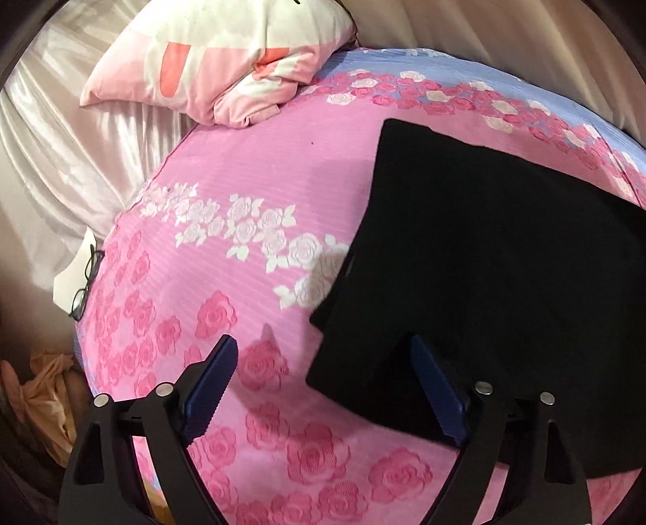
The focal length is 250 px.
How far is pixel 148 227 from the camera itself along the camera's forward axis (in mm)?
258

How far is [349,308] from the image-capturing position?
126 mm

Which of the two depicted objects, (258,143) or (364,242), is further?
(258,143)

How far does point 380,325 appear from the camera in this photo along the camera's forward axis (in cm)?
11.7

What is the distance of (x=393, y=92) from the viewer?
0.251m

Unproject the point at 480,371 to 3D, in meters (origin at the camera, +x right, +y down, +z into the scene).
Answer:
(0.074, 0.048, 0.096)

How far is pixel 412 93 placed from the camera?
0.241 m

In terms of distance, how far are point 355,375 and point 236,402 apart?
8.2 centimetres

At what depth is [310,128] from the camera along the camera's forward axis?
0.247m

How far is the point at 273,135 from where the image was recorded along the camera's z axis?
261 mm

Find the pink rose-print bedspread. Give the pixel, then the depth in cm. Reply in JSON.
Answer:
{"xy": [250, 178], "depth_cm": 23.1}

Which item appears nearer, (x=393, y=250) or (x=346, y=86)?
(x=393, y=250)

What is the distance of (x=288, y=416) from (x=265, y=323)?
0.061 metres

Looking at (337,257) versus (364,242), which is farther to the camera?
(337,257)

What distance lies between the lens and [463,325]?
0.106 m

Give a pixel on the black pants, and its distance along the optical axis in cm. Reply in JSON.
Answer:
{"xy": [484, 259], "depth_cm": 11.1}

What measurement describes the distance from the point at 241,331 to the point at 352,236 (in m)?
0.100

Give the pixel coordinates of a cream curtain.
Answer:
(504, 36)

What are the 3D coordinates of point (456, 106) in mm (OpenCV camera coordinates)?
(152, -190, 214)

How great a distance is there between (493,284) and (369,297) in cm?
6.6
